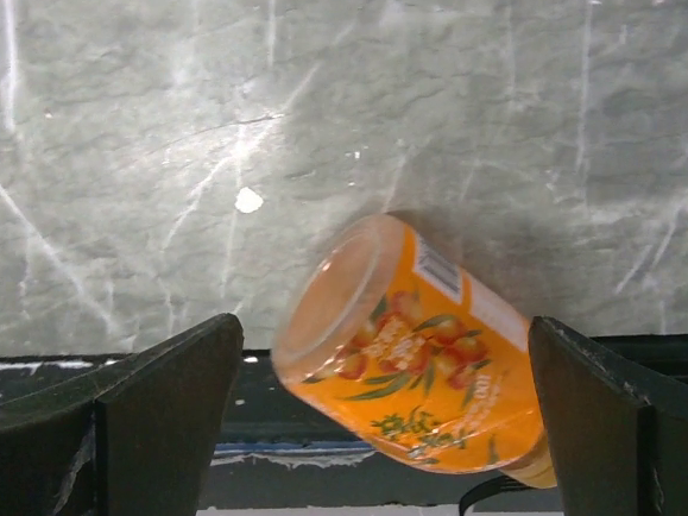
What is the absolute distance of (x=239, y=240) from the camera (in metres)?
0.20

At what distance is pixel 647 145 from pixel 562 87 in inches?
1.43

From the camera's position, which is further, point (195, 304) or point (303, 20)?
point (195, 304)

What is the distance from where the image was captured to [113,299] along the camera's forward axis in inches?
8.87

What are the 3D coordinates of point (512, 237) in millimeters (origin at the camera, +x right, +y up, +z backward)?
(63, 8, -186)

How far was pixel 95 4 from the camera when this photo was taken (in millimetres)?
160

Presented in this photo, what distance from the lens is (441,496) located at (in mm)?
275

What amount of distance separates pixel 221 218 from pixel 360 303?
73 millimetres

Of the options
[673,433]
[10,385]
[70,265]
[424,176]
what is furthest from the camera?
[10,385]

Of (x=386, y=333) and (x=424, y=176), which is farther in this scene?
(x=424, y=176)

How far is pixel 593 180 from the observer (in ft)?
0.56

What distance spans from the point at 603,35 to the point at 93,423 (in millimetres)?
159

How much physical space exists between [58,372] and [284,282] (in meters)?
0.12

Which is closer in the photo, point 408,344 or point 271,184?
point 408,344

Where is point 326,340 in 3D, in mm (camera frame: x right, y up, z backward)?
(-5, -24, -153)

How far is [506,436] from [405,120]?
10.7 centimetres

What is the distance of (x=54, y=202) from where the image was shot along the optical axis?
202 millimetres

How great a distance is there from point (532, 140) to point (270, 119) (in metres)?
0.09

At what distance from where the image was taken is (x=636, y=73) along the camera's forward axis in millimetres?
149

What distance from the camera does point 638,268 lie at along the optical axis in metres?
0.19

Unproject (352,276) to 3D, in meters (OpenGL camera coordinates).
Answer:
(0.003, -0.006, -0.164)

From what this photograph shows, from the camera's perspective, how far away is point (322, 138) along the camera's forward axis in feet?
0.57

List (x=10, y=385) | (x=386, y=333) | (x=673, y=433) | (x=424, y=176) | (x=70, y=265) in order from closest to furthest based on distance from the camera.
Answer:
1. (x=673, y=433)
2. (x=386, y=333)
3. (x=424, y=176)
4. (x=70, y=265)
5. (x=10, y=385)
